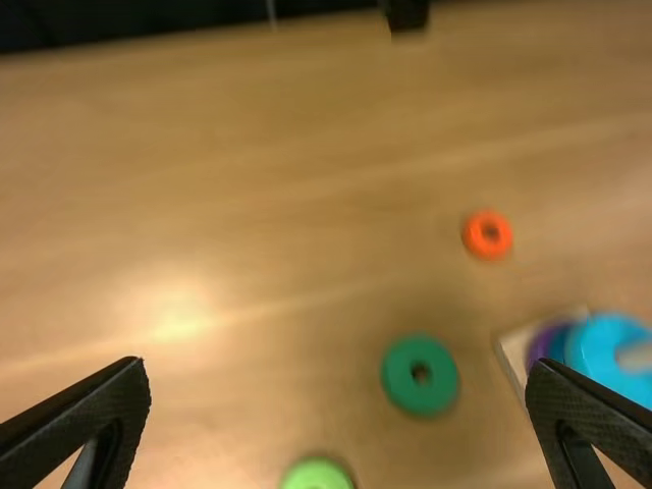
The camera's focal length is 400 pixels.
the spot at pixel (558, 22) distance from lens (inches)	19.5
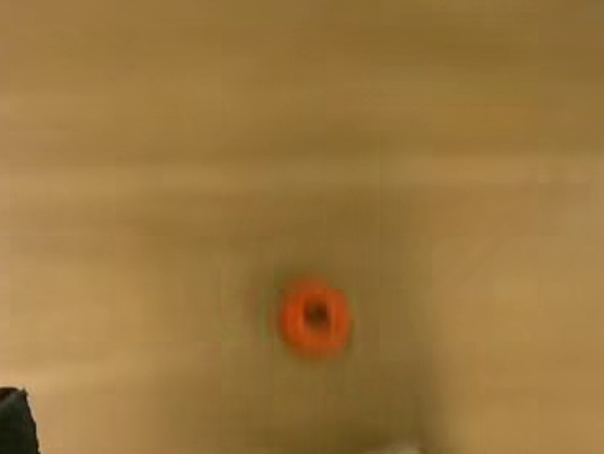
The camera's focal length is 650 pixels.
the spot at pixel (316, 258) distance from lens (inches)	16.2
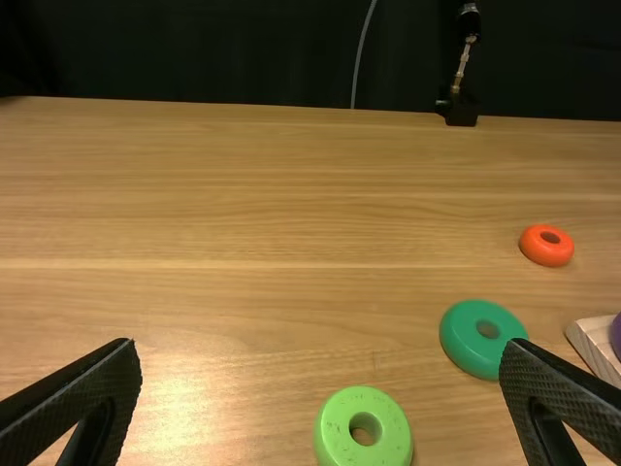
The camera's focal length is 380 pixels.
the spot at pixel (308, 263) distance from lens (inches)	12.5
